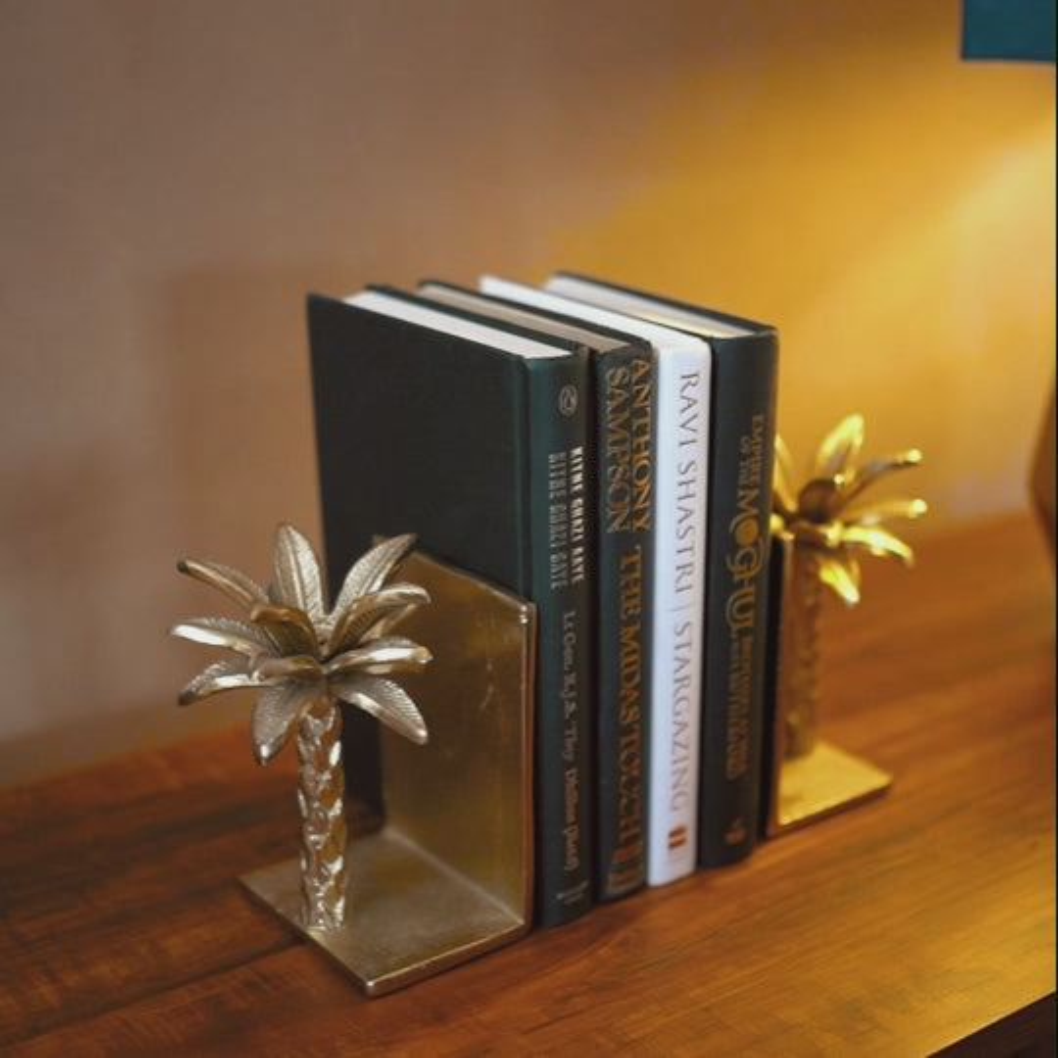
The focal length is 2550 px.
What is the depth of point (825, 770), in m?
1.183
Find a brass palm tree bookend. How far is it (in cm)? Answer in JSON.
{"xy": [428, 782], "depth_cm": 109.8}
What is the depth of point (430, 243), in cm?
125.2
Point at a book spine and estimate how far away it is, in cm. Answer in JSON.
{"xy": [561, 631], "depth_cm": 102.9}
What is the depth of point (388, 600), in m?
0.996
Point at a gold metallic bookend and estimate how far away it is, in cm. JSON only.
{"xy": [443, 800], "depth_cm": 108.9}
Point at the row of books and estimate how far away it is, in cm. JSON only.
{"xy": [584, 537], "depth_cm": 102.8}
